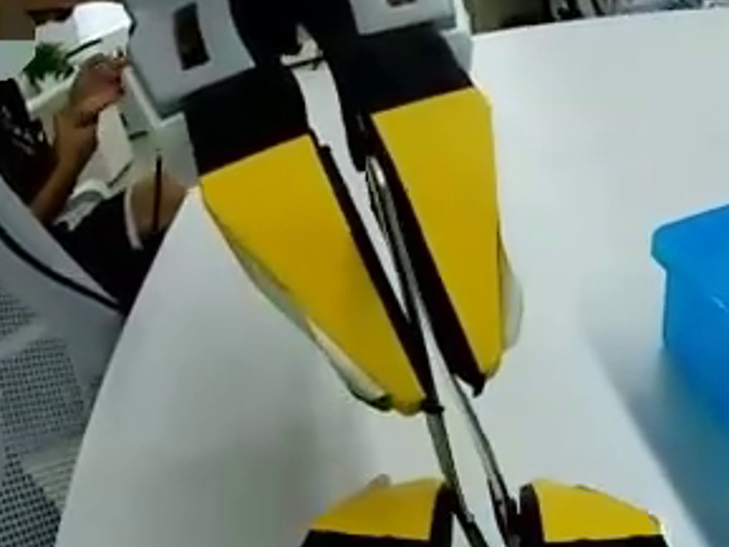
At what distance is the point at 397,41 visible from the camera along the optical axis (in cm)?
9.9

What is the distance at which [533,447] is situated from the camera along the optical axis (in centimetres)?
17.3

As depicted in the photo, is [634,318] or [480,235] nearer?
[480,235]

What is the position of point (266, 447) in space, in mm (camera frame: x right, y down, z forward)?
(-42, 69, 206)

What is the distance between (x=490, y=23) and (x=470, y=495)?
100.85 inches

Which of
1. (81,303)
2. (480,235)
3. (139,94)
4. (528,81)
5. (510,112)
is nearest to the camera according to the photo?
(480,235)

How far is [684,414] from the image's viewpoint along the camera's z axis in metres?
0.161

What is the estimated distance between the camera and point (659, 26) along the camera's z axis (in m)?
0.617

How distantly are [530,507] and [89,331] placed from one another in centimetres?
29.7

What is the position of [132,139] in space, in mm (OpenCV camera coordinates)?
(-1866, -987, 3822)

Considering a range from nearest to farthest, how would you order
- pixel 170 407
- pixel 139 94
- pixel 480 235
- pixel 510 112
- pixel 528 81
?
pixel 480 235, pixel 139 94, pixel 170 407, pixel 510 112, pixel 528 81

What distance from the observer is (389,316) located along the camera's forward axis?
7.7 centimetres

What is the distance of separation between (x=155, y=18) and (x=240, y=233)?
0.066 metres

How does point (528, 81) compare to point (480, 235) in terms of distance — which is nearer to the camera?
point (480, 235)

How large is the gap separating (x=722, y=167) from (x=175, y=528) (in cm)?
36.4

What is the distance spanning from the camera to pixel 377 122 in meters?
0.089

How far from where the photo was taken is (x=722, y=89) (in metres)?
0.390

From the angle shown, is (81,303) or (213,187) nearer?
(213,187)

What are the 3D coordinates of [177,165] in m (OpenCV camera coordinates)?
(-0.039, -0.021, 0.104)

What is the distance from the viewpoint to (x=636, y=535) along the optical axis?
0.074 m

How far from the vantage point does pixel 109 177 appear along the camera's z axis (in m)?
3.108

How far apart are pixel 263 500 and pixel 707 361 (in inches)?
6.56

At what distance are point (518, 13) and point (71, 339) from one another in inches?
92.74
